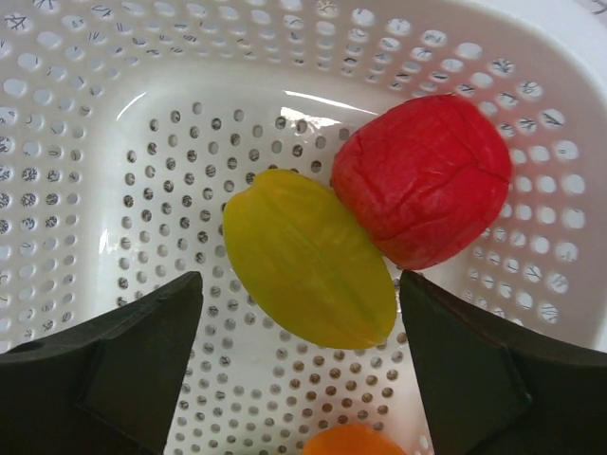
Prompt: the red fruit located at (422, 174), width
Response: 58mm, roughly.

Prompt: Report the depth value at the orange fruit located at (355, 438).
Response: It's about 186mm away.

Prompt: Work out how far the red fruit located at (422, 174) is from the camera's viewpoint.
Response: The camera is 124mm from the red fruit located at (422, 174).

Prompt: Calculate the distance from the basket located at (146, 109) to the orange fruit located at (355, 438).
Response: Somewhere around 196mm.

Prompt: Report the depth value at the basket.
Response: Its depth is about 186mm.

